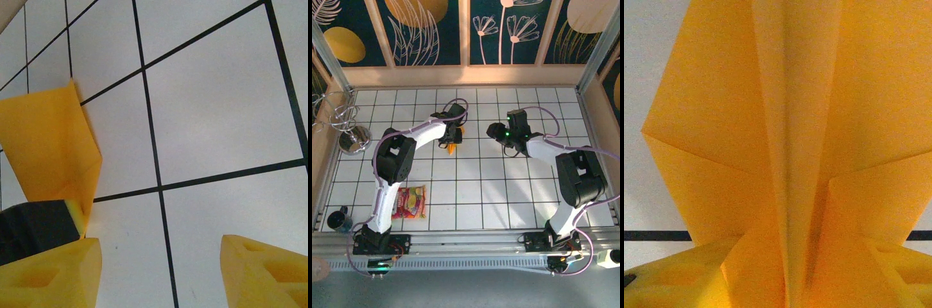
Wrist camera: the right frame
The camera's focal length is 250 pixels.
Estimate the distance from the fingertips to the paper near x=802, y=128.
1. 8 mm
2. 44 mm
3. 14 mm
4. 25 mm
2
